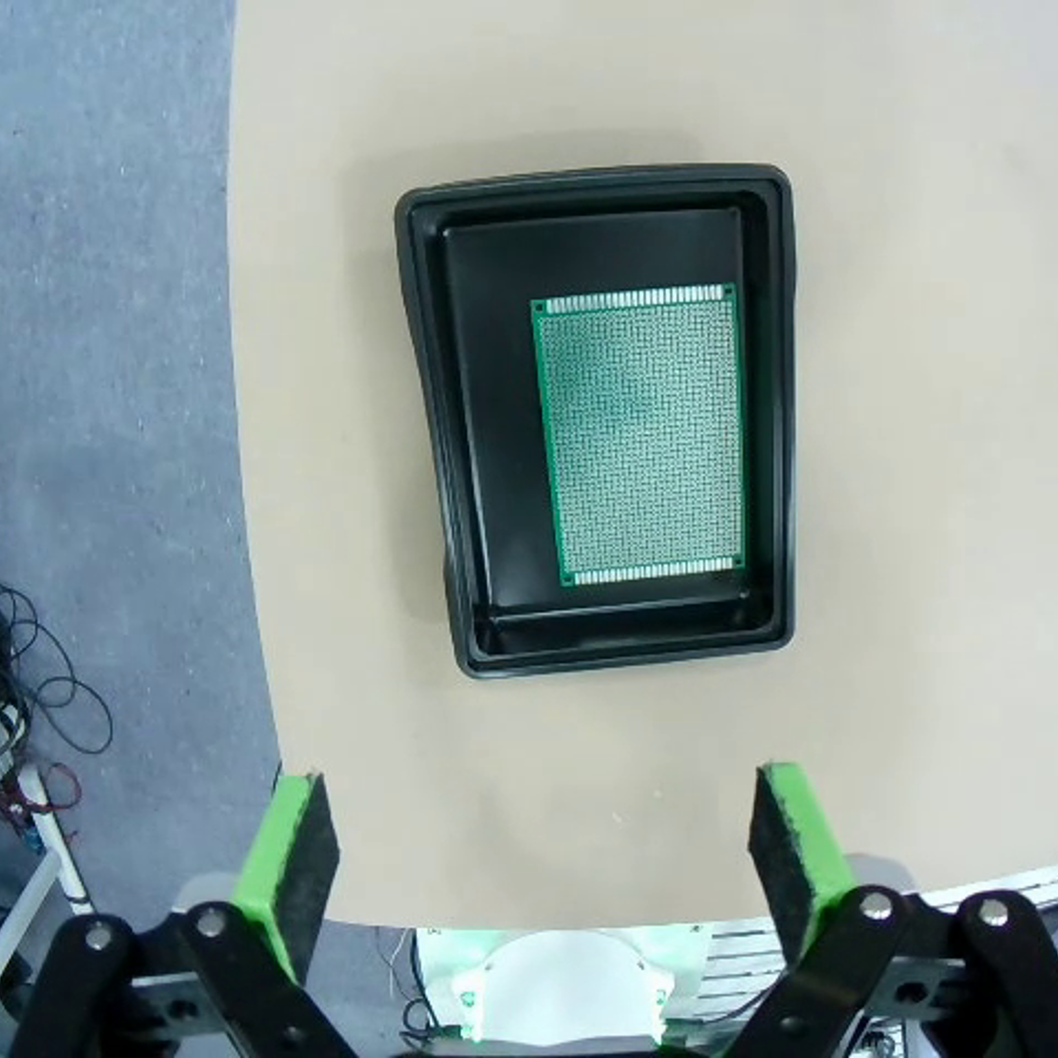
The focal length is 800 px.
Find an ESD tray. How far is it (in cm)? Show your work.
Position in the image: (474, 441)
Edges: (431, 433), (793, 400)
Size in pixels = √((793 - 431)² + (433 - 400)²) = 364 px
True size ≈ 13.1 cm
Distance = focal length × true size / size in pixels = 800 × 13.1 / 364 = 28.8 cm
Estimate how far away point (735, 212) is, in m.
0.275
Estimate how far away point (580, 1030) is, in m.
0.506
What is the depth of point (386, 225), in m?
0.284
